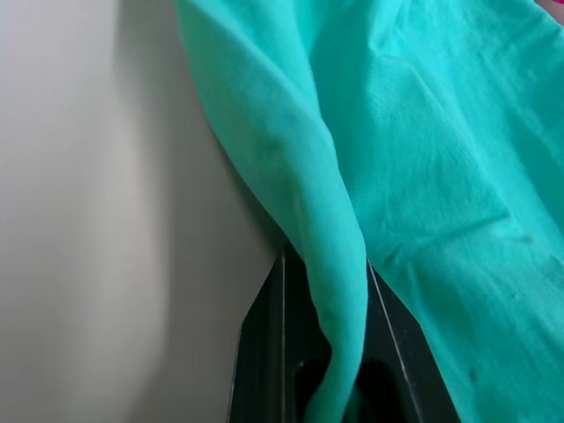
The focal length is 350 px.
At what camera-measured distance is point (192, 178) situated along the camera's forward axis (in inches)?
3.70

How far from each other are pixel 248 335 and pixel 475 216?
6.6 cm

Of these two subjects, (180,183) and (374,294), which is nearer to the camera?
(374,294)

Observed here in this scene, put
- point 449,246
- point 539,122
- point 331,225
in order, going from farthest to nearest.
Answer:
point 539,122 > point 449,246 > point 331,225

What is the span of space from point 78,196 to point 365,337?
72 millimetres

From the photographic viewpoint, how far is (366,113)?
0.092m

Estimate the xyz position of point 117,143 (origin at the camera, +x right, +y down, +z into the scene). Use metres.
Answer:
(-0.043, -0.018, 0.091)

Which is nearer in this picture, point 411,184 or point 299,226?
point 299,226

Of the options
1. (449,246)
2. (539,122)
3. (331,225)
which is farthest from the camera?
(539,122)

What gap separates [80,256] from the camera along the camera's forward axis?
78 millimetres

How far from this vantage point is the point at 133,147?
92mm

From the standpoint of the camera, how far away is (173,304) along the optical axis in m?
0.082

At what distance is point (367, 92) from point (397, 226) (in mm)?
38

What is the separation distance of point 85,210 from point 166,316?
0.105ft

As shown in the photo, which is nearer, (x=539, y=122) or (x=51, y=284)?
(x=51, y=284)

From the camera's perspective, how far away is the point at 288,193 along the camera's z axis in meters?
0.069

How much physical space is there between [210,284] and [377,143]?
56 millimetres

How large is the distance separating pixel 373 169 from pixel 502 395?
0.057m

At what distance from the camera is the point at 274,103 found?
0.068 meters

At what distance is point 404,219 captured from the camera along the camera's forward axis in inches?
3.38

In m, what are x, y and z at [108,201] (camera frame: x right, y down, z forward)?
(-0.043, -0.002, 0.085)

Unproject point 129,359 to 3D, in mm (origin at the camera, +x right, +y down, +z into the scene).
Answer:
(-33, 32, 75)

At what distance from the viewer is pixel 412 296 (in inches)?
3.19
